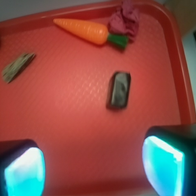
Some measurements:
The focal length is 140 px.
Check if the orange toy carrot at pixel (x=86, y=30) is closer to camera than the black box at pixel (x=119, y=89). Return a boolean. false
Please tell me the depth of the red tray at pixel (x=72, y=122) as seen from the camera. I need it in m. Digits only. 0.206
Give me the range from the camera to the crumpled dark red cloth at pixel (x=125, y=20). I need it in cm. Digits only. 19.0
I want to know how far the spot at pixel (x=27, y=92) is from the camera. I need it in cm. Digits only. 21.1
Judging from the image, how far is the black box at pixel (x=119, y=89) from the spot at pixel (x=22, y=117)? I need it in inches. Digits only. 6.2
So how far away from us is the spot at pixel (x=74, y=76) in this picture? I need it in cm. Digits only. 21.2
